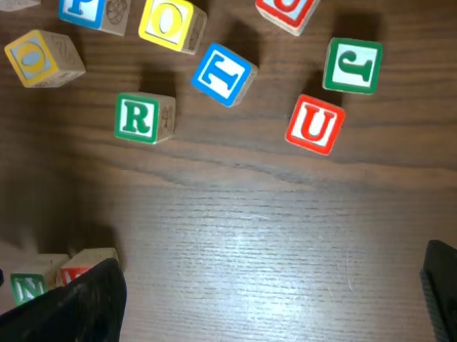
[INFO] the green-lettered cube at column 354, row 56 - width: 32mm
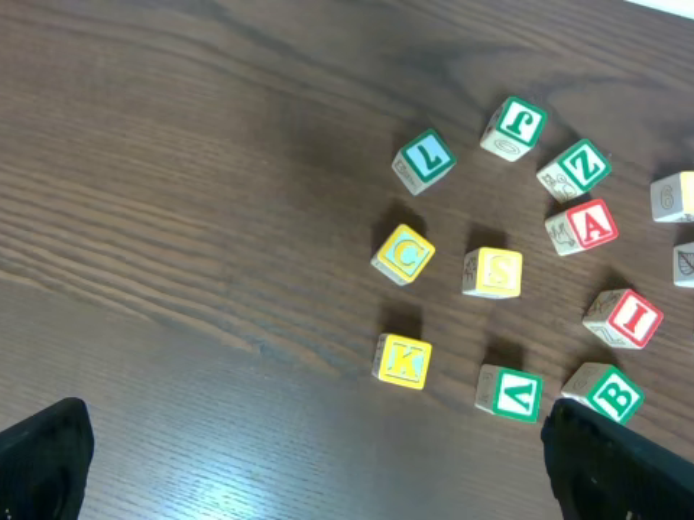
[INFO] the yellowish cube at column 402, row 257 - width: 30mm
